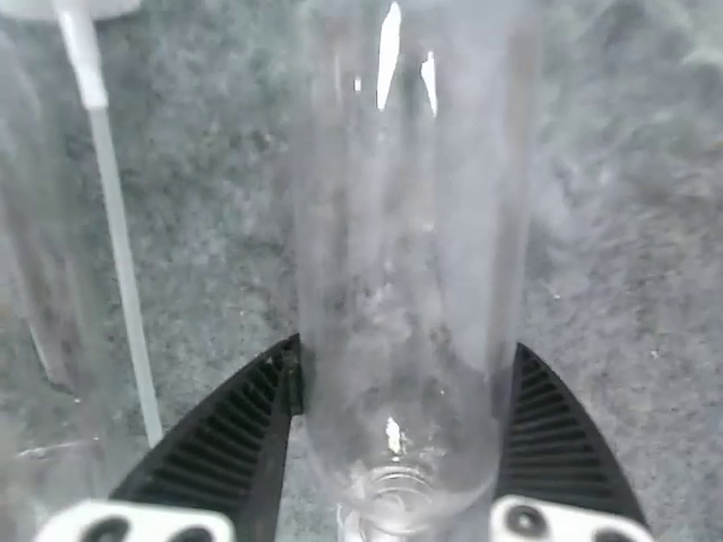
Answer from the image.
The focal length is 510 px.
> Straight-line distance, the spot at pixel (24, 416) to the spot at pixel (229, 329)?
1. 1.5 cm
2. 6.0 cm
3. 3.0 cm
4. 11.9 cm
2
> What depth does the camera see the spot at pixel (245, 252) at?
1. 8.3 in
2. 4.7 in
2
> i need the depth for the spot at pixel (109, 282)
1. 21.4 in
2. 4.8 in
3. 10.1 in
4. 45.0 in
2
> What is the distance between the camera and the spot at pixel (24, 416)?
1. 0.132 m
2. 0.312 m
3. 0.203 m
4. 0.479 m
1
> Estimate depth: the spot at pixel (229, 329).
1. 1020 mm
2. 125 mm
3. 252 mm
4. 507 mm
2
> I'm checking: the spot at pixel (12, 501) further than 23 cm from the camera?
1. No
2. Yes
1
